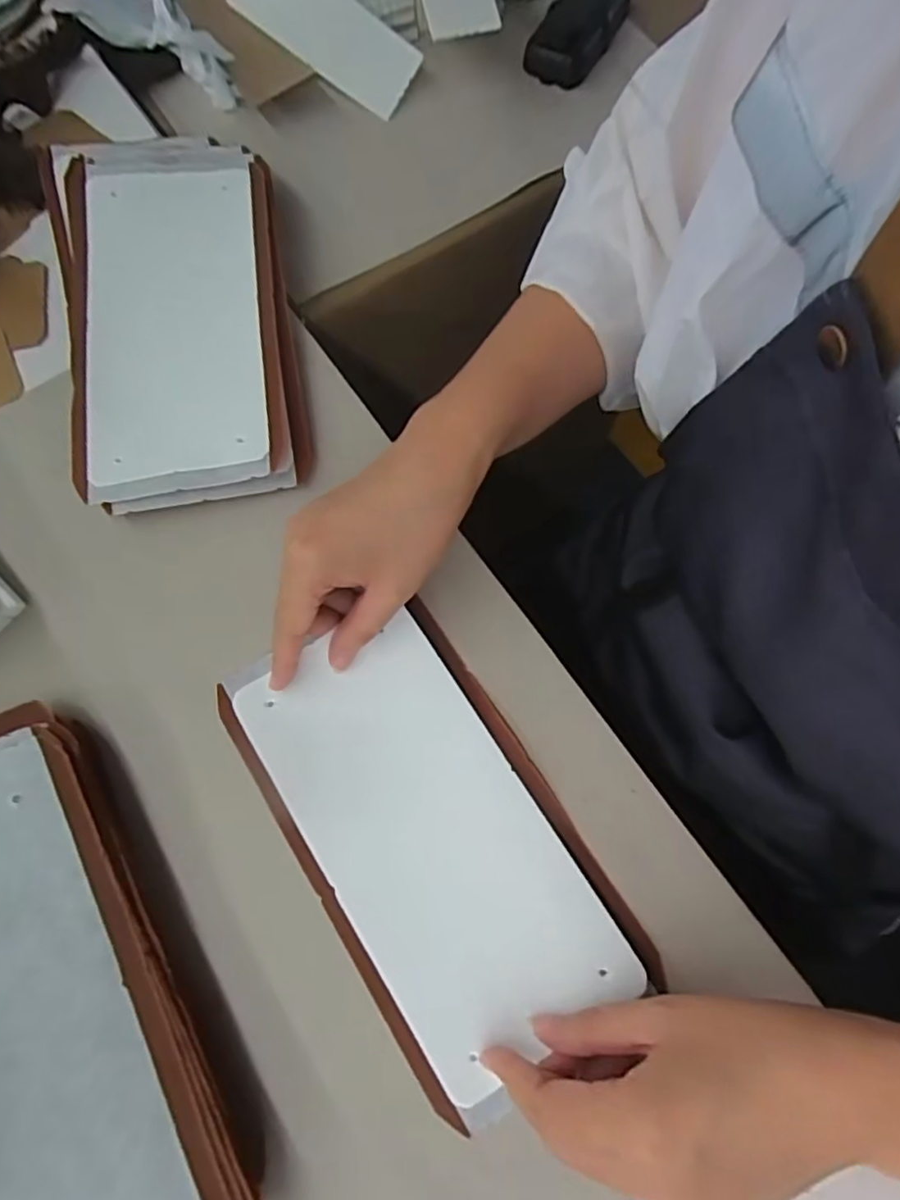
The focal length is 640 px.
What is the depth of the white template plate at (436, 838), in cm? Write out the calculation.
Edges: (249, 676), (496, 1119)
True span: about 26.6 cm
Span in the image = sqrt((496 - 249)^2 + (1119 - 676)^2) = 507 px
Depth = focal length * true span / span in the image = 640 * 26.6 / 507 = 33.6 cm
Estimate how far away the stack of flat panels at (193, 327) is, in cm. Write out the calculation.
Edges: (162, 140), (195, 504)
True span: about 23.9 cm
Span in the image = sqrt((195 - 162)^2 + (504 - 140)^2) = 365 px
Depth = focal length * true span / span in the image = 640 * 23.9 / 365 = 41.9 cm
